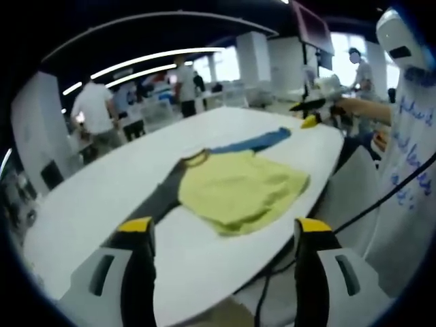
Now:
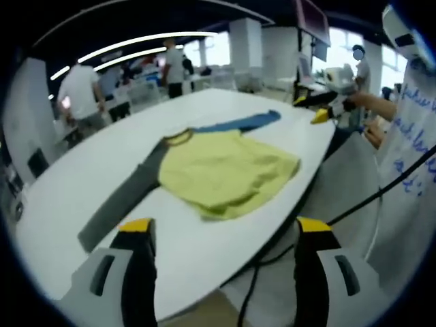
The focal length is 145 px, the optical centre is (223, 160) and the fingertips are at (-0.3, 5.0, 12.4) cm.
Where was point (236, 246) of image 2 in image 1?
[249, 258]
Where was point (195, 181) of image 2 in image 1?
[212, 200]
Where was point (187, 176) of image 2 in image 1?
[205, 196]
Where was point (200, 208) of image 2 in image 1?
[217, 225]
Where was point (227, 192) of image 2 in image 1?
[241, 210]
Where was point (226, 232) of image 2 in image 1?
[240, 246]
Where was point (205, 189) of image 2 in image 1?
[221, 207]
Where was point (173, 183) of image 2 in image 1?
[192, 202]
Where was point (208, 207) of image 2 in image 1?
[224, 224]
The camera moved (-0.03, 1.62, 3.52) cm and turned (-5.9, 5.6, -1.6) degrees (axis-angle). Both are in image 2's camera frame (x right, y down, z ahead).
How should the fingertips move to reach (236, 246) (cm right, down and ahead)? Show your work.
Match in image 1: (249, 258)
Lens distortion: too large to triangulate
Estimated depth: about 22.9 cm
Right of the camera: about 2.3 cm
Down from the camera: about 15.7 cm
From the fingertips = (right, down, depth) - fingertips = (2.3, 15.7, 22.9) - (-0.3, 5.0, 12.4) = (2.6, 10.7, 10.5) cm
Would closing now pinch that exact spot? no
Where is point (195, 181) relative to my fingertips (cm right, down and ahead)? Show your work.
Match in image 1: (212, 200)
Lens distortion: small
Without the rotation = (212, 200) rotated by (5.9, -5.6, 1.6) degrees = (197, 184)
Disparity in y = 184 - 181 = 3 px, too small to triangulate
Estimated depth: about 34.7 cm
Right of the camera: about -6.7 cm
Down from the camera: about 5.2 cm
From the fingertips = (right, down, depth) - fingertips = (-6.7, 5.2, 34.7) - (-0.3, 5.0, 12.4) = (-6.4, 0.2, 22.3) cm
Would closing now pinch that exact spot? no
